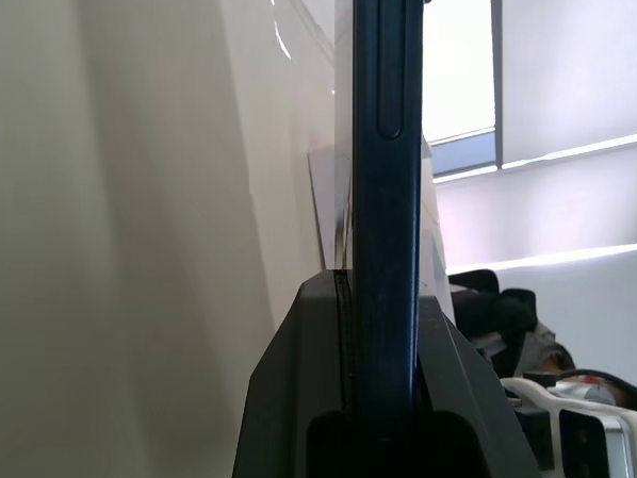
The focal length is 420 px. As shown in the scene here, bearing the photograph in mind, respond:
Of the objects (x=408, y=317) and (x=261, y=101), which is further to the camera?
(x=261, y=101)

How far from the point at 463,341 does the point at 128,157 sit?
0.091m

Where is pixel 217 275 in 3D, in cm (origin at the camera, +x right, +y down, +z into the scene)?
(-3.2, 1.2, 13.5)

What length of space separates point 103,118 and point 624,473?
26.0cm

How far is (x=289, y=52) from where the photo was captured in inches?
8.74

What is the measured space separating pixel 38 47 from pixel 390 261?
0.289ft

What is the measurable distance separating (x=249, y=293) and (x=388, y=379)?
96 millimetres

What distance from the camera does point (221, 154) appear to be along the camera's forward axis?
14.8 centimetres

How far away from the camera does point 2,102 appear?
0.264 feet

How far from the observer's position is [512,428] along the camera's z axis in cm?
5.8

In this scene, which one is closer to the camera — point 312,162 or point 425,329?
point 425,329

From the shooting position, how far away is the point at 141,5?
0.122m

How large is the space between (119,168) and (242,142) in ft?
0.211

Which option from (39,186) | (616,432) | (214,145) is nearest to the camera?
(39,186)

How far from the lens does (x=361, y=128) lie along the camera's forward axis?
63 millimetres

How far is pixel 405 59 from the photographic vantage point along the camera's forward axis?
0.204 feet

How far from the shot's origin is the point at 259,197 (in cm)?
16.7

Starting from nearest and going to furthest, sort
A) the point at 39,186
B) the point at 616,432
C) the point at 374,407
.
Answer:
the point at 374,407 → the point at 39,186 → the point at 616,432

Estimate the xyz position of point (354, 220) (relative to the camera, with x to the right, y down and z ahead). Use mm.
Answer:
(5, -3, 63)

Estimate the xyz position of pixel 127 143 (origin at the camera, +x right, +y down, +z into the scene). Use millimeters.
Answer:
(-49, -25, 109)

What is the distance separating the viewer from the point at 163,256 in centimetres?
11.4

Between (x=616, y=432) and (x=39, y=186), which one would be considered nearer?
(x=39, y=186)

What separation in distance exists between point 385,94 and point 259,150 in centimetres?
11.8
